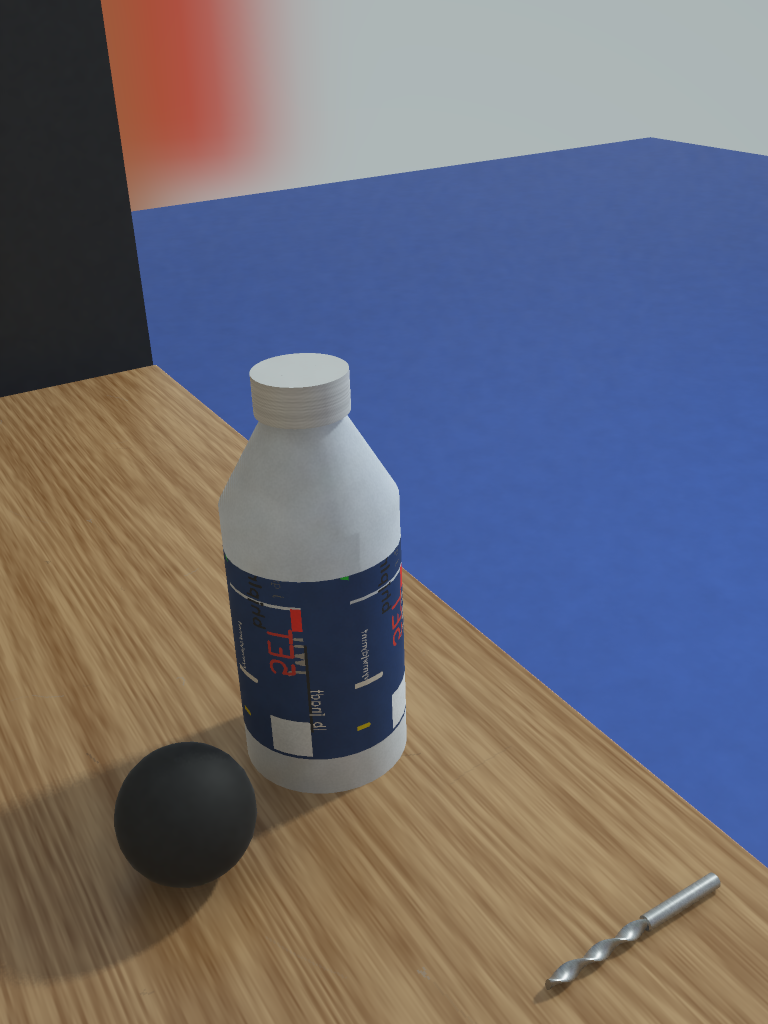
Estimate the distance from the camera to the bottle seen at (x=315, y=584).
31.7 centimetres
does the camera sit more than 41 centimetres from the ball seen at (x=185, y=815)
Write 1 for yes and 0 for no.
0
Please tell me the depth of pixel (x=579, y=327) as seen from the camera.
304.8 centimetres
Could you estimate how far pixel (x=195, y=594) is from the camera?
47.1 centimetres
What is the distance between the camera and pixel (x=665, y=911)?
30.2 centimetres
